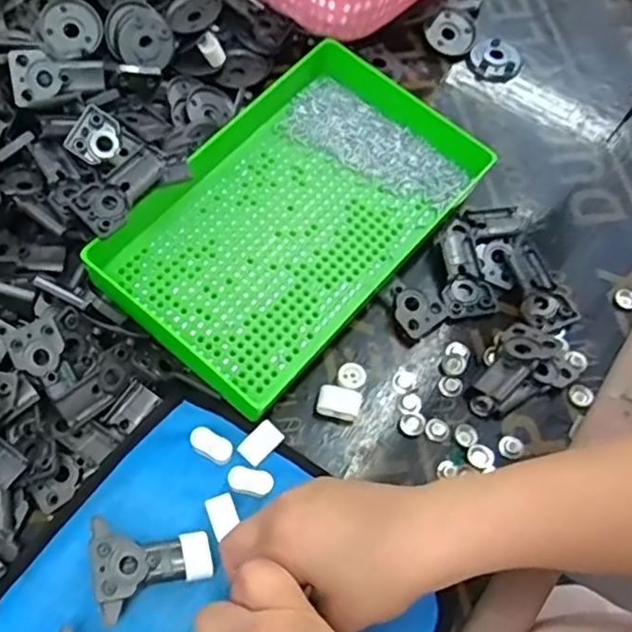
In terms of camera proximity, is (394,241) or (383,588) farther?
(394,241)

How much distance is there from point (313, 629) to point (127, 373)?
19.7cm

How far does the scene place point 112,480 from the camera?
367 millimetres

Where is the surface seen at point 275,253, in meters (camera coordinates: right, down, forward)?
(-0.029, -0.040, 0.437)

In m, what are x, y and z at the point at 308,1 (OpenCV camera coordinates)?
(-0.010, -0.232, 0.519)

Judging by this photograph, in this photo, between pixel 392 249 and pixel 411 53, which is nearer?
pixel 392 249

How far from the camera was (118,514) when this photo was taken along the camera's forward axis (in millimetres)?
355

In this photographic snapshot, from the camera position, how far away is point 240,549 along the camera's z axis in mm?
324

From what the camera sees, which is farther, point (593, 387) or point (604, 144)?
point (604, 144)

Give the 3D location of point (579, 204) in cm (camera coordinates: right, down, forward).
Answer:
(18.3, -7.5, 50.7)

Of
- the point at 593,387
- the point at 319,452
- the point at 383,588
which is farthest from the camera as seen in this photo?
the point at 593,387

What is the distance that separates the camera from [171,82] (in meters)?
0.494

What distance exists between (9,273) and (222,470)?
18.0cm

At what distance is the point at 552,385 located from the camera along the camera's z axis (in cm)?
42.5

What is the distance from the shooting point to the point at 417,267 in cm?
46.6

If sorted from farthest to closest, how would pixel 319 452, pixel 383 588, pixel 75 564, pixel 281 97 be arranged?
pixel 281 97 > pixel 319 452 > pixel 75 564 > pixel 383 588

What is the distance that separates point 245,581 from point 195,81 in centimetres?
37.2

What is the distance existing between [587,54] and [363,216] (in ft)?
0.842

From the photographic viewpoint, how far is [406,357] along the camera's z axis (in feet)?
1.417

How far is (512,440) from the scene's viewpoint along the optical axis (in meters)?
0.409

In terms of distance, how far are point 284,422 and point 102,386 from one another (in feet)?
0.376

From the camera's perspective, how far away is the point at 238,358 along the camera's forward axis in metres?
0.400

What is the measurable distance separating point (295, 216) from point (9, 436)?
235 mm
